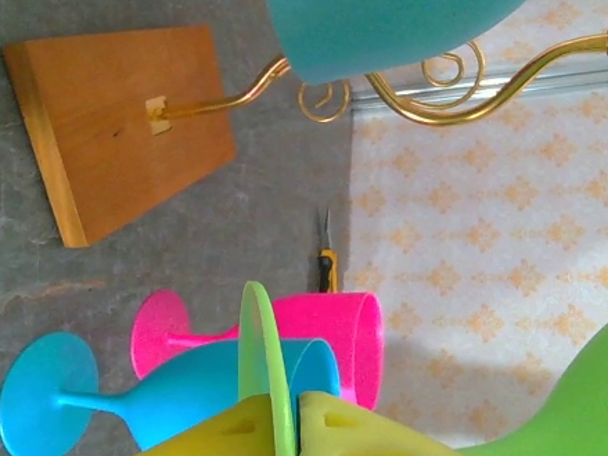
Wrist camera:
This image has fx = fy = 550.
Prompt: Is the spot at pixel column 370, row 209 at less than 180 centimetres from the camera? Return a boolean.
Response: True

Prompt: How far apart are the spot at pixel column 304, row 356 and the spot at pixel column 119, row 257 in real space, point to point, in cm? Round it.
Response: Roughly 17 centimetres

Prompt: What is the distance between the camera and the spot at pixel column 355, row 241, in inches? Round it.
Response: Roughly 38 inches

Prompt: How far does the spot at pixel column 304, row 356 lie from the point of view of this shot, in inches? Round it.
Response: Roughly 11 inches

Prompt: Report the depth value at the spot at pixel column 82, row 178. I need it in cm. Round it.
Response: Roughly 32 centimetres

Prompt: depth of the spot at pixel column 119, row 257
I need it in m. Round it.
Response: Roughly 0.38 metres

